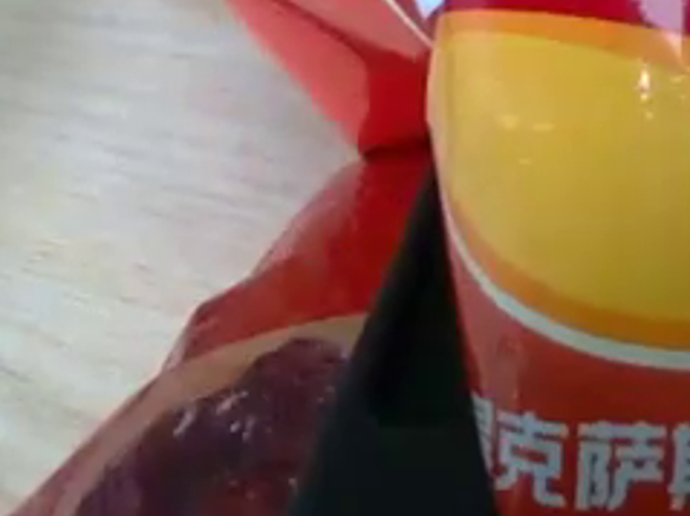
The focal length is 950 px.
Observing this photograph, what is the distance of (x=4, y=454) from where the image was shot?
0.681 ft

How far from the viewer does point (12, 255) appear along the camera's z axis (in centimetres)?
21.4

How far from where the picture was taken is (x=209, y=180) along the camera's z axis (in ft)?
0.672

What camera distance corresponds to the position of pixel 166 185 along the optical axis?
207 millimetres

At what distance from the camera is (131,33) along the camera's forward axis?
0.215 meters

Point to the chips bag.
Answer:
(636, 7)

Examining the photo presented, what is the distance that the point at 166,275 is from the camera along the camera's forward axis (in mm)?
204

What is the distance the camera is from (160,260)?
8.07 inches

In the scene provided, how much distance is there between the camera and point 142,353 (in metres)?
0.203
